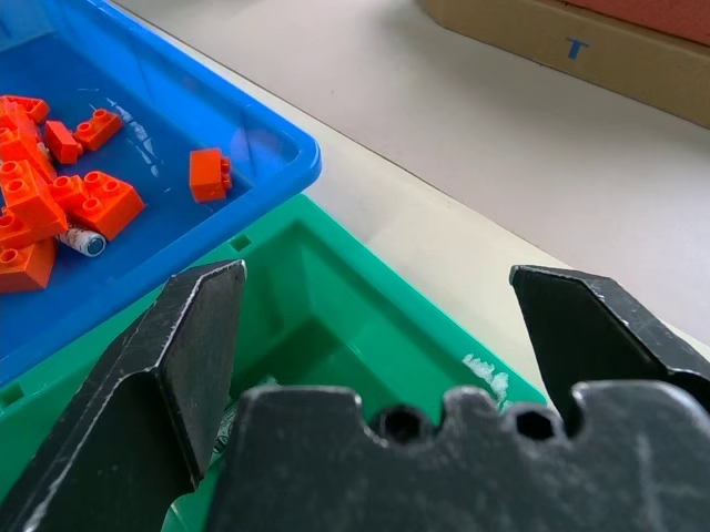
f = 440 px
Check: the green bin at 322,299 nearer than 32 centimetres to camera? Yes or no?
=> Yes
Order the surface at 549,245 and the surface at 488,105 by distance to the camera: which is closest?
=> The surface at 549,245
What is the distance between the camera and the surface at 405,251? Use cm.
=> Approximately 24.5 centimetres
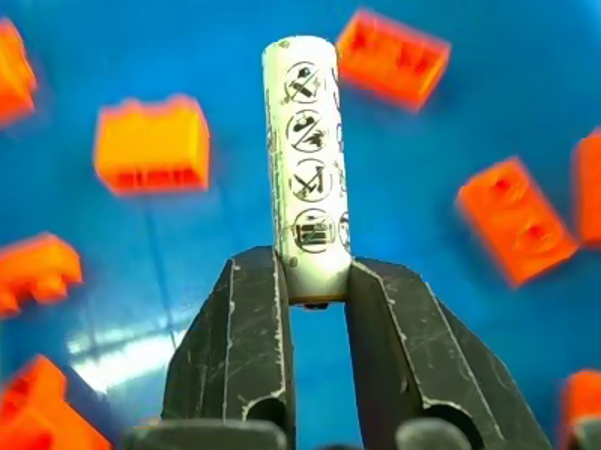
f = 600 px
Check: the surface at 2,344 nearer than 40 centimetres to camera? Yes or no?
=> Yes
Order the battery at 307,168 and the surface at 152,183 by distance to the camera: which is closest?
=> The battery at 307,168
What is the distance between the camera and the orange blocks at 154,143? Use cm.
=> Approximately 17.9 centimetres
